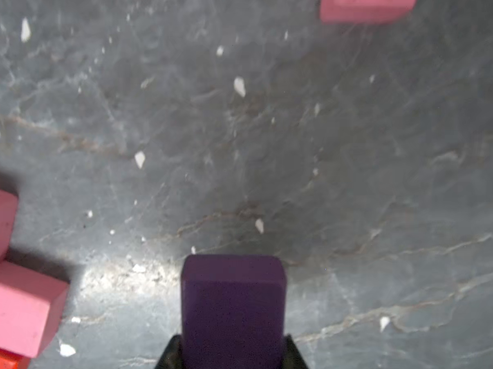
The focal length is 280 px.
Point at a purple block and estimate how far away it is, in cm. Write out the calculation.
Location: (233, 289)
Edges: (182, 345), (283, 345)
Size in pixels = 283 − 182 = 101 px
True size ≈ 2.8 cm
Depth = focal length × true size ÷ size in pixels = 280 × 2.8 ÷ 101 = 7.8 cm
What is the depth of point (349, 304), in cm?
13.5
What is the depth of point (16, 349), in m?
0.118
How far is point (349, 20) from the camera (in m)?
0.107
